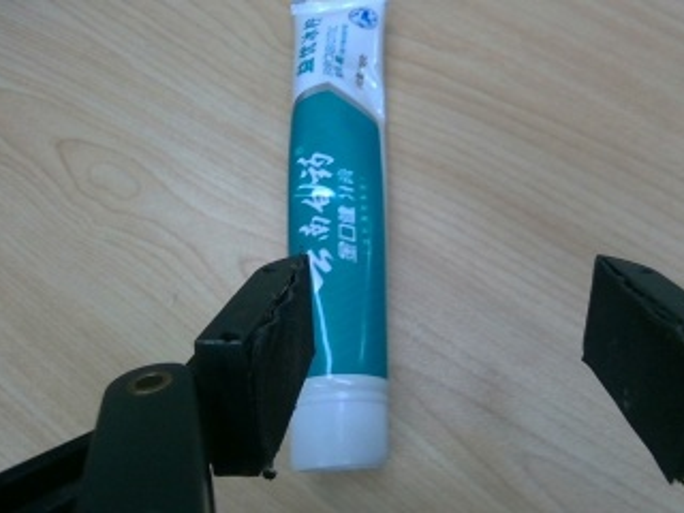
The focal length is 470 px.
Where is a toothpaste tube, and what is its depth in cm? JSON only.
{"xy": [338, 201], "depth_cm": 15.6}
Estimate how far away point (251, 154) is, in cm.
18.9
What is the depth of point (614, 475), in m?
0.145
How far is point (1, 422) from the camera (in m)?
0.147
